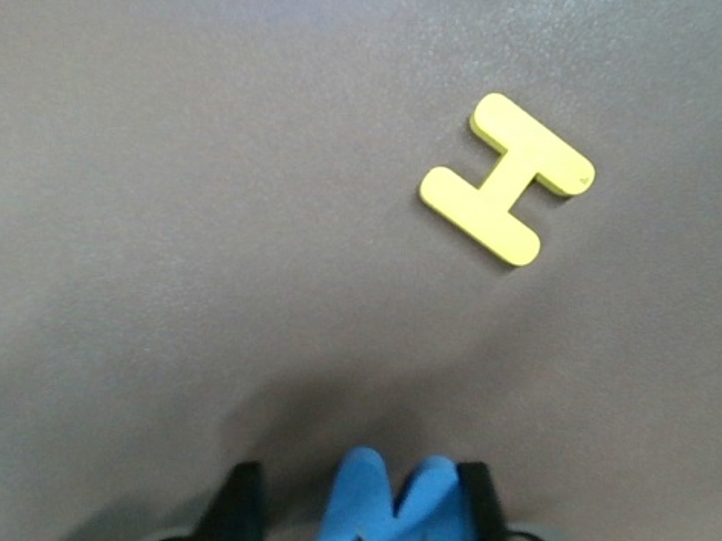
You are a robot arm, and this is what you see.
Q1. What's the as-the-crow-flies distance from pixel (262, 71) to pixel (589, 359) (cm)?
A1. 10.8 cm

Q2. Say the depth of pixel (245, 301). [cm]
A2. 15.1 cm

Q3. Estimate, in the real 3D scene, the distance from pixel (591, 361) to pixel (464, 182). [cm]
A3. 5.6 cm

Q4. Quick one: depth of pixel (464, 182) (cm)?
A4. 13.5 cm

